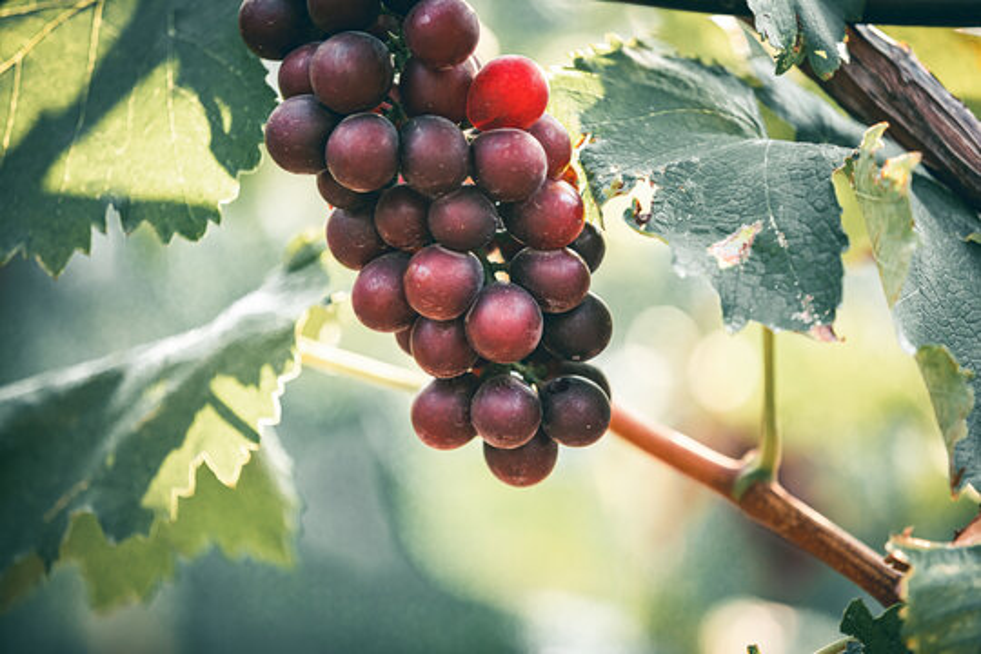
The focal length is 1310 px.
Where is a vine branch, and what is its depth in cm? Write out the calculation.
Pixel: (685, 464)
Edges: (304, 338), (898, 573)
Size in pixels = sqrt((898 - 304)**2 + (573 - 338)**2) = 639 px
True size ~ 18.7 cm
Depth = focal length * true size / size in pixels = 1310 * 18.7 / 639 = 38.3 cm
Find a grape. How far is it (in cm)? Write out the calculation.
Pixel: (351, 71)
Edges: (311, 84), (391, 59)
Size in pixels = sqrt((391 - 311)**2 + (84 - 59)**2) = 84 px
True size ~ 1.9 cm
Depth = focal length * true size / size in pixels = 1310 * 1.9 / 84 = 29.6 cm
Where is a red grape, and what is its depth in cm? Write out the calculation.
Pixel: (507, 93)
Edges: (467, 117), (544, 73)
Size in pixels = sqrt((544 - 467)**2 + (117 - 73)**2) = 89 px
True size ~ 2.0 cm
Depth = focal length * true size / size in pixels = 1310 * 2.0 / 89 = 29.4 cm
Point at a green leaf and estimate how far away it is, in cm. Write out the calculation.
Pixel: (713, 180)
Edges: (578, 57), (836, 304)
Size in pixels = sqrt((836 - 578)**2 + (304 - 57)**2) = 357 px
True size ~ 8.7 cm
Depth = focal length * true size / size in pixels = 1310 * 8.7 / 357 = 31.9 cm
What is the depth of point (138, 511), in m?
0.394
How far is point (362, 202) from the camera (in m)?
0.317
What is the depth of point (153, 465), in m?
0.402
